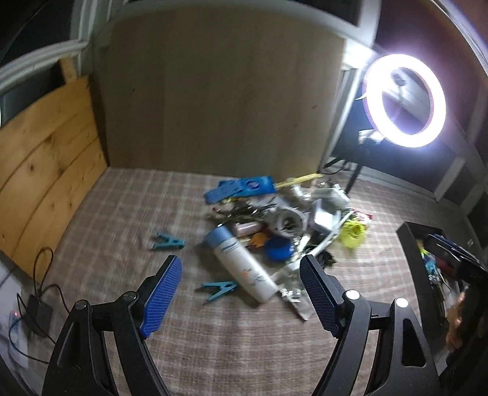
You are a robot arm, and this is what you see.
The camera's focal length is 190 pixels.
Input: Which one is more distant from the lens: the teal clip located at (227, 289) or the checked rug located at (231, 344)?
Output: The teal clip.
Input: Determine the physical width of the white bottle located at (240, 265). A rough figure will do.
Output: 47 mm.
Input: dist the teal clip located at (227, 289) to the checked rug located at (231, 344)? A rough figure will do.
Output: 86 mm.
